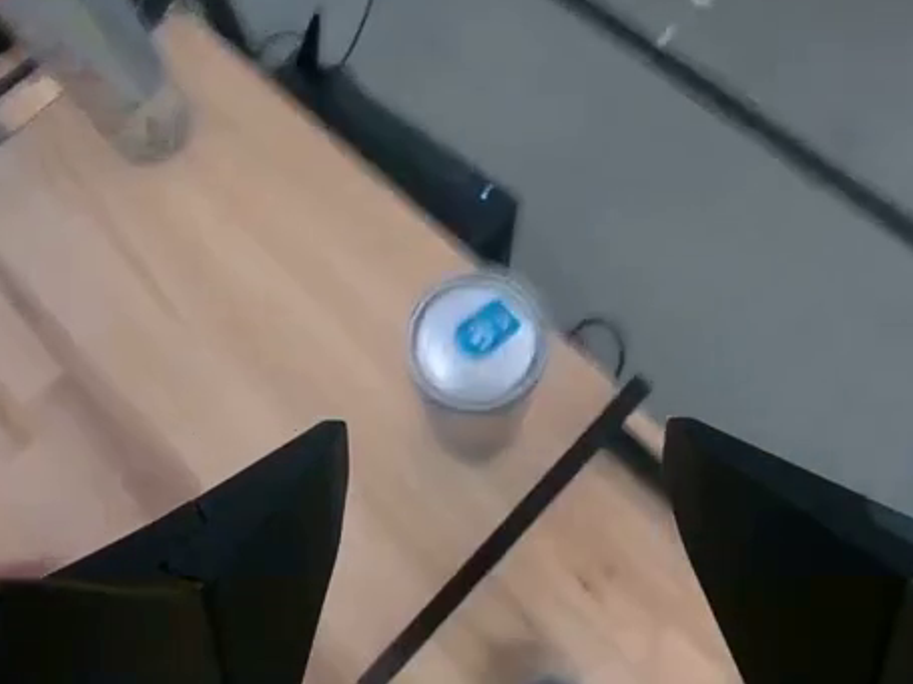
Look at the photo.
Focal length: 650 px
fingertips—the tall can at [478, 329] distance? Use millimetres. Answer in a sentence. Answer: Measured at the fingertips, my distance to the tall can at [478, 329] is 125 millimetres.
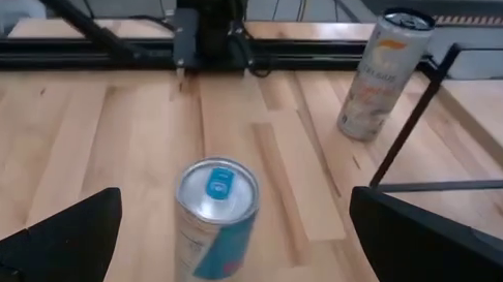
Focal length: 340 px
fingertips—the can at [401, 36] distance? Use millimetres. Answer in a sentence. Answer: Measured at the fingertips, my distance to the can at [401, 36] is 325 millimetres.
